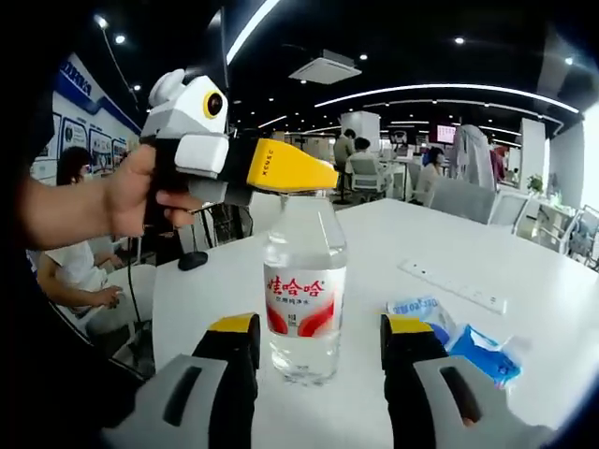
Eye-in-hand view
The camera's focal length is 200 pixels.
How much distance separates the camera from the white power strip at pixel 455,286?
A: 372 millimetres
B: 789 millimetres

A

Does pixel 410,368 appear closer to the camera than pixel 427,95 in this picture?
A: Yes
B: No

A

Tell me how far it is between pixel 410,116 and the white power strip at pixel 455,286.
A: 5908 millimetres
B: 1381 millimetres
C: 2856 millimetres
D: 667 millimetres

A

